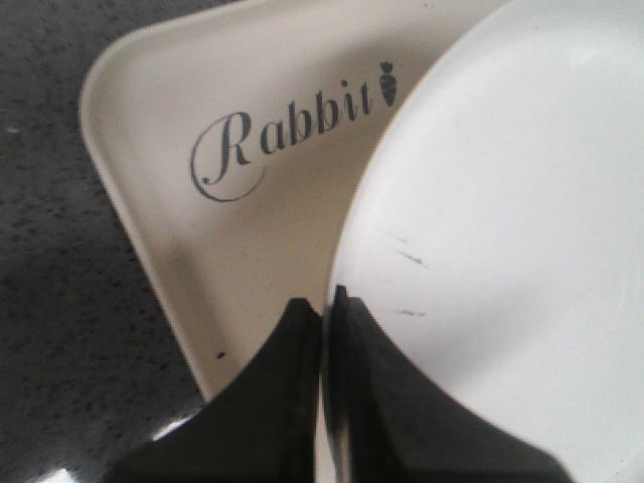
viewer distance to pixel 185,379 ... 177 mm
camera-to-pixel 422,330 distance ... 151 mm
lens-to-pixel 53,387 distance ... 163 mm
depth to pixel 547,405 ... 171 mm
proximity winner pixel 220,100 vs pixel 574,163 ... Pixel 574,163
